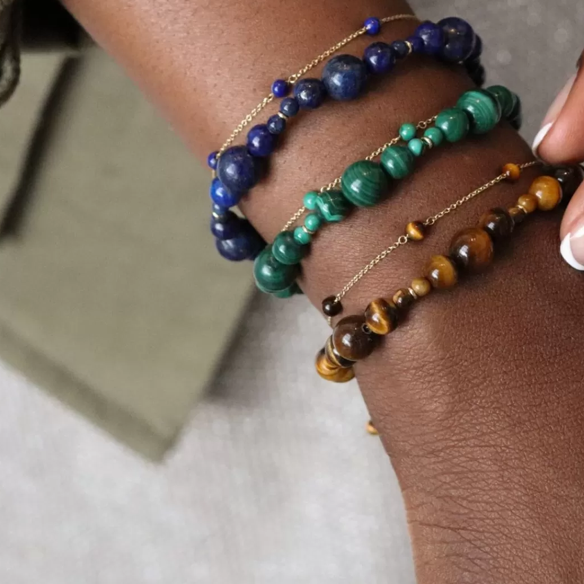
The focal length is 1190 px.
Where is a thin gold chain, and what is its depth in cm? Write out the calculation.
Position in the image: (302, 73)
Edges: (216, 154), (412, 14)
Span in the image = √((412 - 216)² + (154 - 14)²) = 241 px
Real span ≈ 5.0 cm
Distance from the camera = focal length × real span / span in the image = 1190 × 5.0 / 241 = 24.7 cm
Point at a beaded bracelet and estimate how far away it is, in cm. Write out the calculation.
Position in the image: (312, 95)
Edges: (212, 199), (461, 19)
Span in the image = √((461 - 212)² + (199 - 19)²) = 307 px
Real span ≈ 6.3 cm
Distance from the camera = focal length × real span / span in the image = 1190 × 6.3 / 307 = 24.4 cm
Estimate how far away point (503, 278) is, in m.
0.244
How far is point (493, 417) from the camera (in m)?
0.237
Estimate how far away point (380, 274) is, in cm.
24.3
